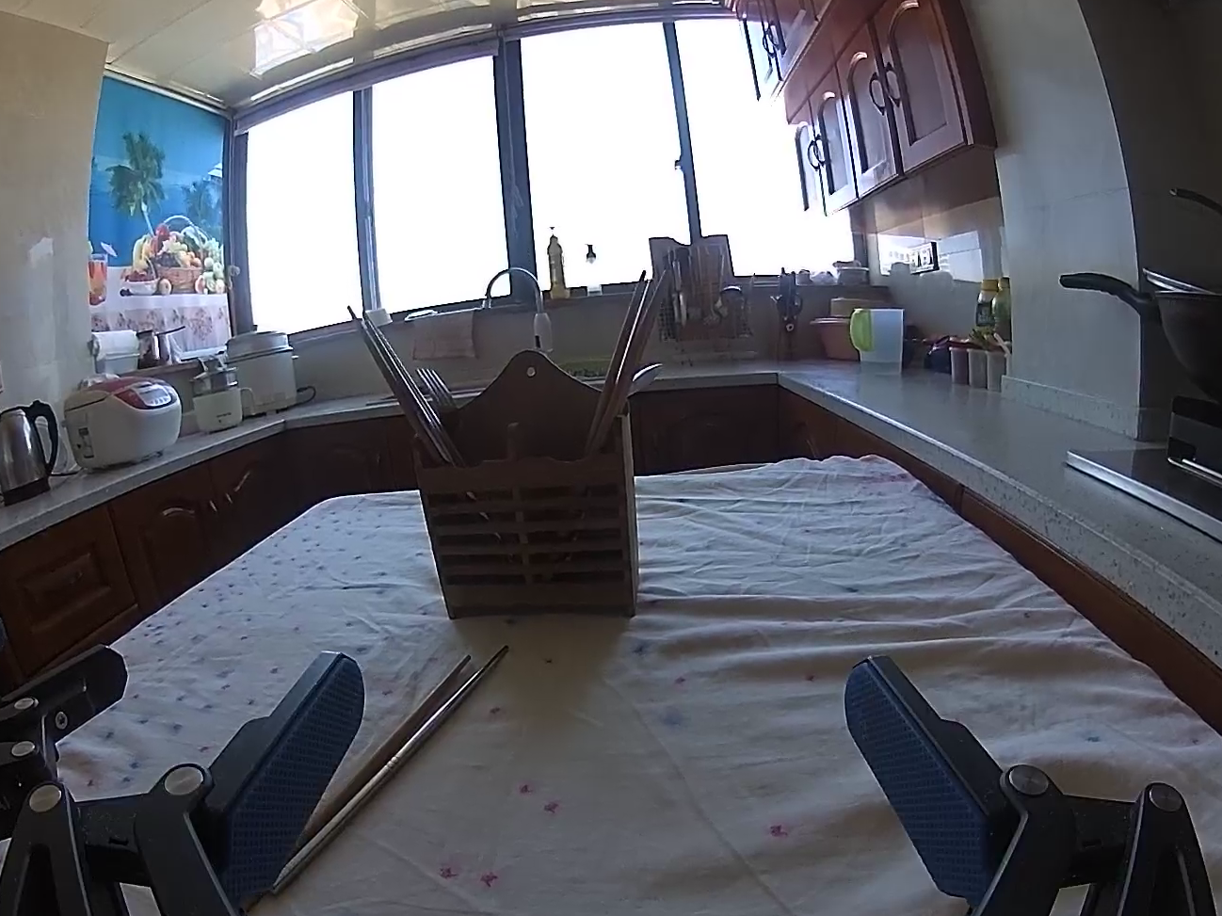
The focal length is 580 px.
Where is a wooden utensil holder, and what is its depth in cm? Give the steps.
Position in the image: (522, 533)
Edges: (429, 531), (634, 514)
Span in the image = √((634 - 429)² + (531 - 514)²) = 206 px
Actual span ≈ 14.5 cm
Depth = focal length · actual span / span in the image = 580 · 14.5 / 206 = 40.8 cm
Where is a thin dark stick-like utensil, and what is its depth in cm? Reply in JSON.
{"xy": [355, 805], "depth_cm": 22.4}
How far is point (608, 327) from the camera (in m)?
1.921
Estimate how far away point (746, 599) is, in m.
0.398
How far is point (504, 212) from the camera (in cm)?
202.7
